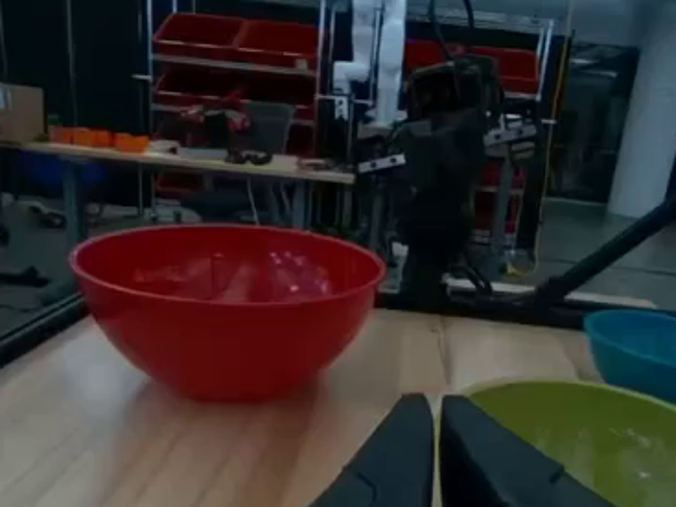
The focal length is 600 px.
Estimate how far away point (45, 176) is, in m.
3.891
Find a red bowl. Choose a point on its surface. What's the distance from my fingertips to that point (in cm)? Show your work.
Where the fingertips would meet: at (446, 428), depth ≈ 11.0 cm
Red bowl: at (229, 305), depth ≈ 40.4 cm
Forward = object depth − fingertip depth = 40.4 − 11.0 = 29.4 cm
Right of the fingertips ≈ -12.0 cm
Down from the fingertips ≈ -3.2 cm
Straight-line distance = √(forward² + right² + down²) = √(29.4² + (-12.0)² + (-3.2)²) = 31.9 cm
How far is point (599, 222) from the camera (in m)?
4.929
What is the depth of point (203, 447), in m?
0.433
